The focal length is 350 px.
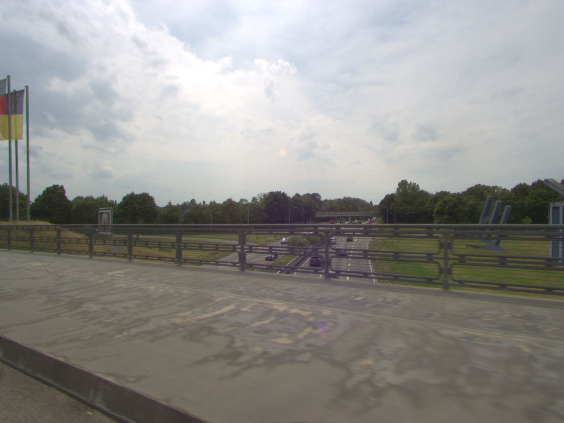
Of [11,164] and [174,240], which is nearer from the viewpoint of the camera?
[174,240]

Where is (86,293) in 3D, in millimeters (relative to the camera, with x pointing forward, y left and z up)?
(6312, 3478, -1406)

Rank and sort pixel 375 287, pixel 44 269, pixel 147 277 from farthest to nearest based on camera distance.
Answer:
pixel 375 287
pixel 44 269
pixel 147 277

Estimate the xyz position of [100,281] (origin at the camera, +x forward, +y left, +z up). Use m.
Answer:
(7.42, 3.79, -1.41)

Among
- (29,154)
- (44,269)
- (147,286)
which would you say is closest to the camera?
(147,286)

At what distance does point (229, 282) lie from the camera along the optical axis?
22.8 ft

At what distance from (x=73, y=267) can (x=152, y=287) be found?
4.03 metres

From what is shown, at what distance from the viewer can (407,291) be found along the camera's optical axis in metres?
36.9

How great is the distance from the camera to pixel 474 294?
36452mm

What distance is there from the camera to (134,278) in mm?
7626

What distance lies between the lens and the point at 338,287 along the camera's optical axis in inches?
1545

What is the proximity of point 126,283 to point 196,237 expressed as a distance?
221 centimetres

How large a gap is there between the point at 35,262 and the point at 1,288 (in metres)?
3.85

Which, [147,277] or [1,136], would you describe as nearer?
[147,277]

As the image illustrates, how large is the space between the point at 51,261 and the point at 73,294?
5.56 metres

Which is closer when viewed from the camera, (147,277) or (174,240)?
(147,277)

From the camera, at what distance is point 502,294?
36528mm

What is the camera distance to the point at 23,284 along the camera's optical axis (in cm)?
727

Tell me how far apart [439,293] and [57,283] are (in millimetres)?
36846

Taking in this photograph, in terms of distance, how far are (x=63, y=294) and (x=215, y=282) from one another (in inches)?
103

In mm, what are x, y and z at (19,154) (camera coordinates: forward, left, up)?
(53262, 38753, 8027)

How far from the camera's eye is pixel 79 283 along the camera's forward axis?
7296 millimetres

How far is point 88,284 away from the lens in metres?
7.11
